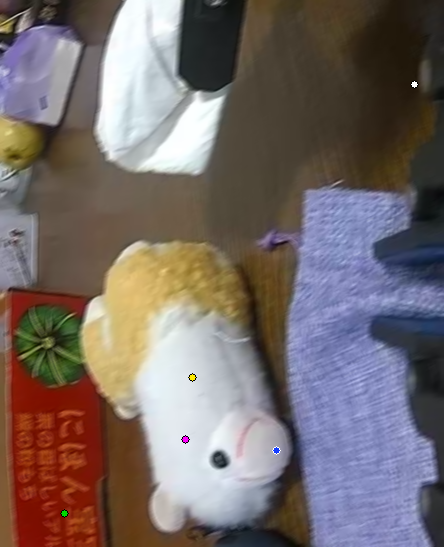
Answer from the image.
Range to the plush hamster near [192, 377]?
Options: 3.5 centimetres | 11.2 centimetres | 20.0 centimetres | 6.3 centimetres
20.0 centimetres
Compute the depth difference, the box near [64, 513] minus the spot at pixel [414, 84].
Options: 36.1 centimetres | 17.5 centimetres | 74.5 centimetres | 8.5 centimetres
17.5 centimetres
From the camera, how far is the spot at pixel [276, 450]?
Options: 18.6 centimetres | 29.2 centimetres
18.6 centimetres
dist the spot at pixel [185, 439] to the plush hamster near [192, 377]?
2.3 centimetres
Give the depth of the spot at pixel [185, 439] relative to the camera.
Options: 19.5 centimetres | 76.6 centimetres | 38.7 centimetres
19.5 centimetres
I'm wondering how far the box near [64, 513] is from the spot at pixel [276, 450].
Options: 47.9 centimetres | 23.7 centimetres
23.7 centimetres
